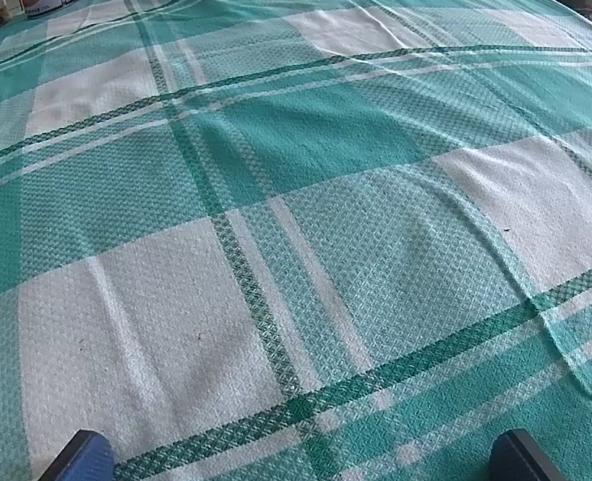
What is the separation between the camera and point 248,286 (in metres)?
0.139

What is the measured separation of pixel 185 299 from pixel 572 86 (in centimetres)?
27.9

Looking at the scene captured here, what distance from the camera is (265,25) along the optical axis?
28.0 cm

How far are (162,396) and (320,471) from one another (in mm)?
48

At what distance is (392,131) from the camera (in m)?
0.195

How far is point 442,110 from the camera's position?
21.0 cm

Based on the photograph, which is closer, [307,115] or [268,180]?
[268,180]

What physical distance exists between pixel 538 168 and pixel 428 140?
5.4 centimetres

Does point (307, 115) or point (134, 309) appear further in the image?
point (307, 115)

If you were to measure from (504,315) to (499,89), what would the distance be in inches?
6.30

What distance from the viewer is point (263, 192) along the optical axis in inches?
6.62

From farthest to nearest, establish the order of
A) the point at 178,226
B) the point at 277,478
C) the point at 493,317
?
1. the point at 178,226
2. the point at 493,317
3. the point at 277,478

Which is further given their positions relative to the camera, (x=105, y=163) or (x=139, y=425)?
(x=105, y=163)

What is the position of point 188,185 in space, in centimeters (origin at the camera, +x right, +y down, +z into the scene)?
(-4.2, -2.2, 17.2)

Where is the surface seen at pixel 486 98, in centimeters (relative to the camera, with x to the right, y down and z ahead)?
(10.3, -8.1, 22.2)

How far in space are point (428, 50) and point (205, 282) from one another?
0.696ft

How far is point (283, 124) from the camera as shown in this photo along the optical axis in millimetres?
198

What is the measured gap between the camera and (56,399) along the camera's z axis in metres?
0.112

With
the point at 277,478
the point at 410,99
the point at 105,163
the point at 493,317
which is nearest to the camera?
the point at 277,478

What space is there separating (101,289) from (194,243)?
36mm

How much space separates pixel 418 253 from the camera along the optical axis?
14.8 cm

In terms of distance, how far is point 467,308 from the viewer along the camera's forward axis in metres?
0.132

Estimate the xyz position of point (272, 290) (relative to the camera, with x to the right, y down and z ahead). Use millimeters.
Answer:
(-7, 16, 138)
